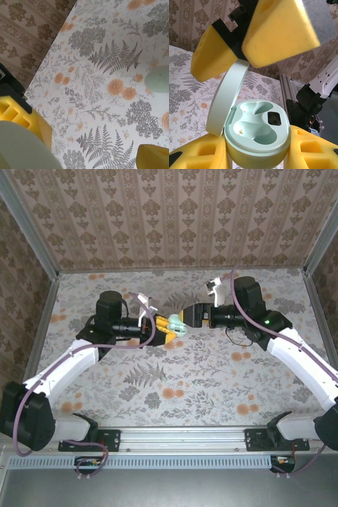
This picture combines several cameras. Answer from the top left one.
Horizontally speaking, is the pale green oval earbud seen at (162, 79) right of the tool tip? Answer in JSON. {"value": true}
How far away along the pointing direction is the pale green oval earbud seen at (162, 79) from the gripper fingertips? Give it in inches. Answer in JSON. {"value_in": 9.2}
